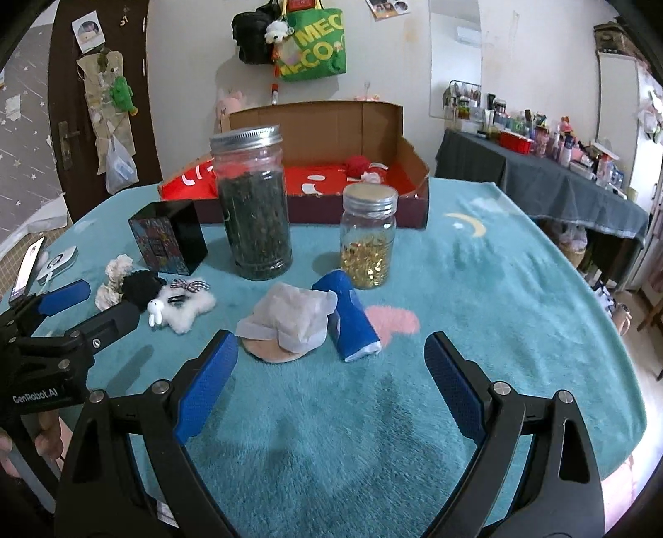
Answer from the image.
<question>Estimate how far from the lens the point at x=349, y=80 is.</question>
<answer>Estimated at 1053 mm.</answer>
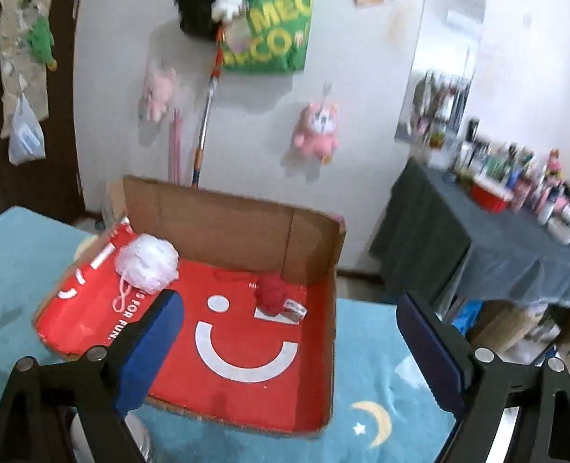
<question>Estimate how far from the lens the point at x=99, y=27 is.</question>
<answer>Estimated at 981 mm.</answer>
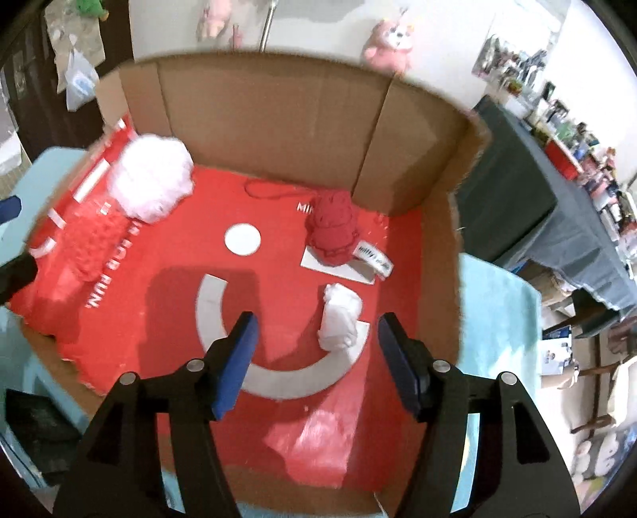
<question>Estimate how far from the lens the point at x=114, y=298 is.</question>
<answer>Estimated at 159 mm.</answer>
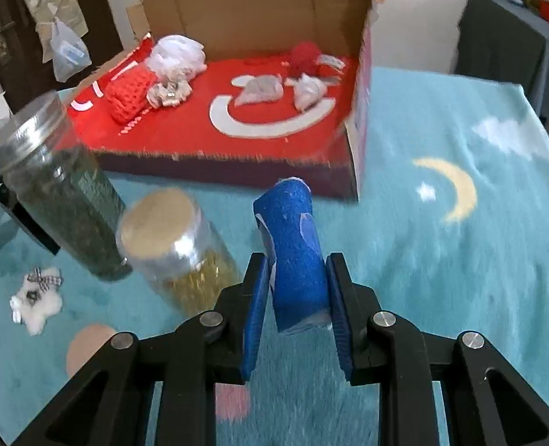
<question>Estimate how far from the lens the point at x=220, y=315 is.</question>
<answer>Estimated at 82 mm.</answer>
